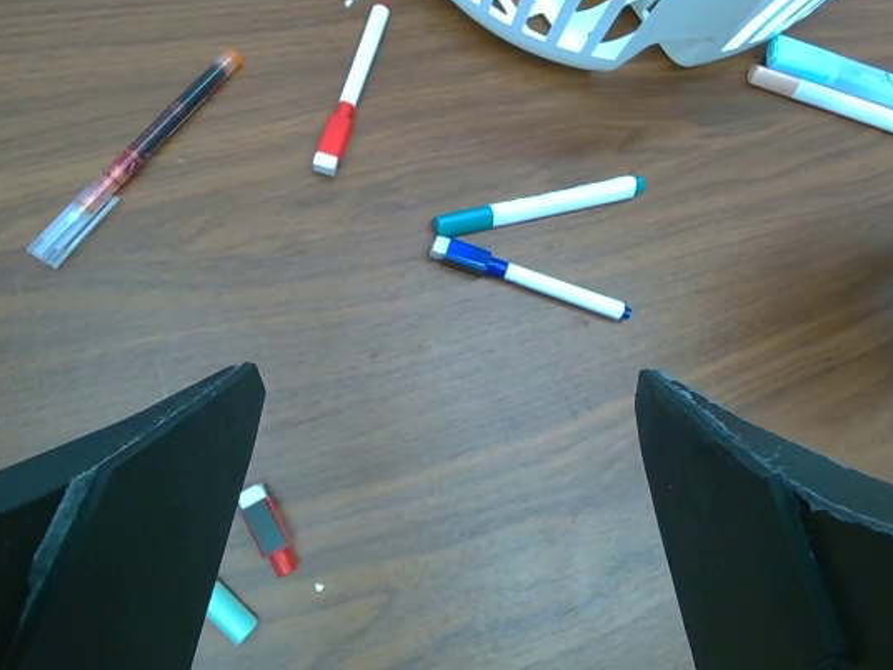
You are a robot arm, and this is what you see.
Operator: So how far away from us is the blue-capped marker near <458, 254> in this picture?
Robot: 332 millimetres
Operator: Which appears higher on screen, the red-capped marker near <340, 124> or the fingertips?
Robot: the red-capped marker near <340, 124>
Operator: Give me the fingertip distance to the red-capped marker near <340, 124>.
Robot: 226 millimetres
